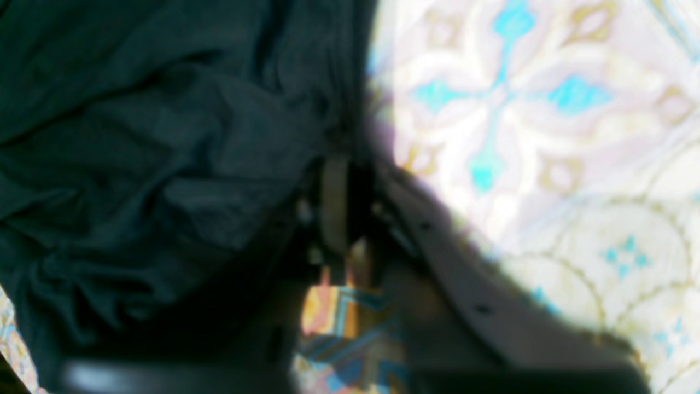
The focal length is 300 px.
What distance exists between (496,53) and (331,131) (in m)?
0.062

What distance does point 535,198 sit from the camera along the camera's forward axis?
95 millimetres

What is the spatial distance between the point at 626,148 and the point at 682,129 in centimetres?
1.3

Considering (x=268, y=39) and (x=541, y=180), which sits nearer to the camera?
(x=541, y=180)

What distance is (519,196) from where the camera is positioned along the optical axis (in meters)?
0.097

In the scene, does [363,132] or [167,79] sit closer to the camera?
[363,132]

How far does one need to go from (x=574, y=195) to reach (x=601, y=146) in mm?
16

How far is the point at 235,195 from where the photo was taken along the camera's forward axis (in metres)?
0.130

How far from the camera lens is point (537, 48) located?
9.3 cm

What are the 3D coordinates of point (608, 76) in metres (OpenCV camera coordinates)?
(0.076, -0.035, 0.087)

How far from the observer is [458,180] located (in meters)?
0.104

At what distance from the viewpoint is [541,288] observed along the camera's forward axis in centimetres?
9.5

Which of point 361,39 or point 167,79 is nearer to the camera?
point 361,39

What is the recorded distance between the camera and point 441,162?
0.106 metres

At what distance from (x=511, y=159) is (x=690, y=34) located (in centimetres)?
5.4

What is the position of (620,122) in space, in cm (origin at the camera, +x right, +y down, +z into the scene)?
(7.9, -2.2, 8.6)

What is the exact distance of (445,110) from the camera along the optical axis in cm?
10.5

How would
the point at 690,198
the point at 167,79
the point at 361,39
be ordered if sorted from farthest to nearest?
the point at 167,79
the point at 361,39
the point at 690,198

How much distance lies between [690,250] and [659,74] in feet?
0.163

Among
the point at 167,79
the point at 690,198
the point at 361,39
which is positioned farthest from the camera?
the point at 167,79

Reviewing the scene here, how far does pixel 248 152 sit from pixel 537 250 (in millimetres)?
114

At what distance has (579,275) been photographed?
0.299 ft

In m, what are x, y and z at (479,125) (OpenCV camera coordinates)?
(0.044, -0.024, 0.101)
